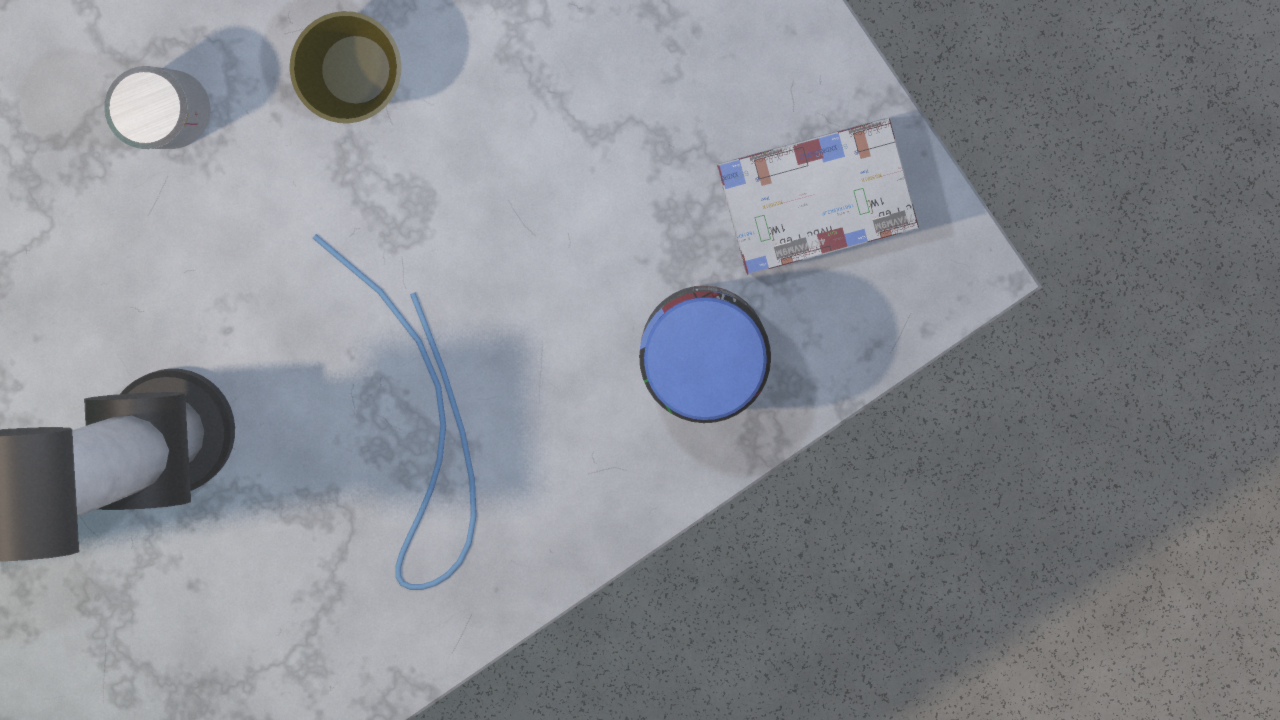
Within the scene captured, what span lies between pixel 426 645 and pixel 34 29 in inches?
19.36

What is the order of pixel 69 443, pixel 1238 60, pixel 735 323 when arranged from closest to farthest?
pixel 69 443 → pixel 735 323 → pixel 1238 60

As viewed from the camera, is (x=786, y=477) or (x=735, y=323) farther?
(x=786, y=477)

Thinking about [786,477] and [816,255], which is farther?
[786,477]

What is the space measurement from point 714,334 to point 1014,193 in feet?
3.57

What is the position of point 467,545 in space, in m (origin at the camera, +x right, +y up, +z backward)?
(-0.116, -0.125, -2.631)

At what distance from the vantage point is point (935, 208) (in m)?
2.62

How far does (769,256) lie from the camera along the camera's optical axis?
8.382 feet

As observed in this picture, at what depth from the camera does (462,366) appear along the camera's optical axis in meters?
2.63

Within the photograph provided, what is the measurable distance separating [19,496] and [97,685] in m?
0.53

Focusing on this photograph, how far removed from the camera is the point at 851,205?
8.374ft

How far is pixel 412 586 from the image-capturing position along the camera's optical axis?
8.639ft

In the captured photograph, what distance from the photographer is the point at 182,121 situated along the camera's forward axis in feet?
8.17

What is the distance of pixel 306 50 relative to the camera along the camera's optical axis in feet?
8.39

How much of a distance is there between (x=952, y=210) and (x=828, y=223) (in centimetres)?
11.0

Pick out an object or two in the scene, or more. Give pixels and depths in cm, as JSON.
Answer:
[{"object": "cup", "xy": [345, 67], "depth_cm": 261.4}]

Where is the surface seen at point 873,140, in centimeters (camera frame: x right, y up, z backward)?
(15.3, 14.4, -255.0)

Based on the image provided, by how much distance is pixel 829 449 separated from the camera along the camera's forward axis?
3543mm
